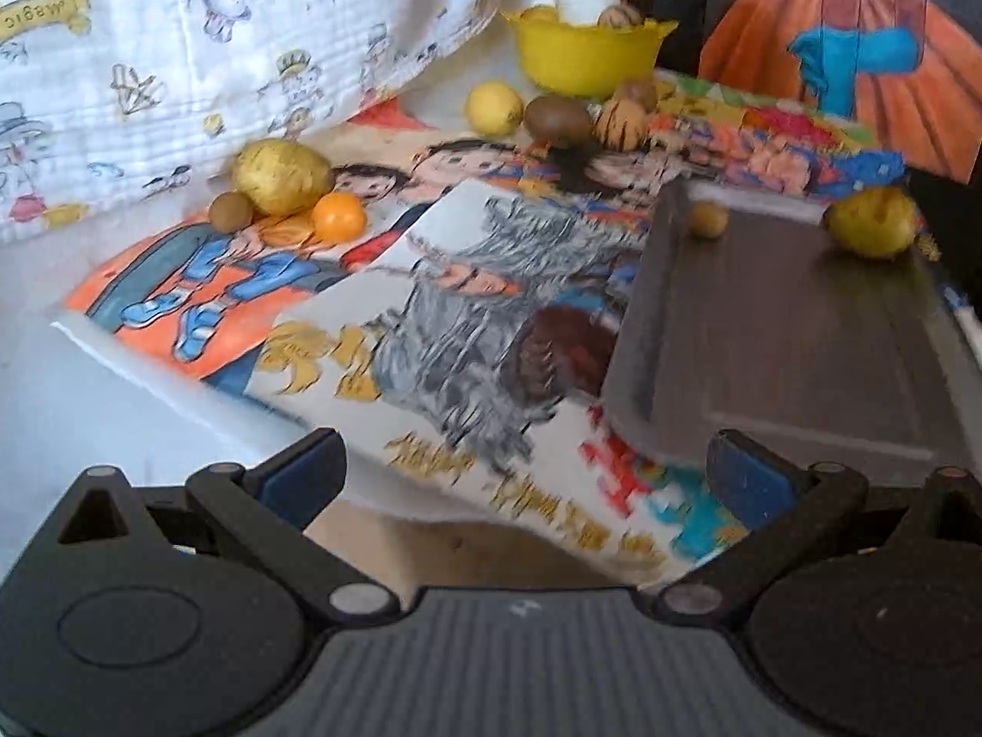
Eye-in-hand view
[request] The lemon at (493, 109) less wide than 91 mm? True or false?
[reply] true
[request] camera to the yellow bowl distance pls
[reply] 607 mm
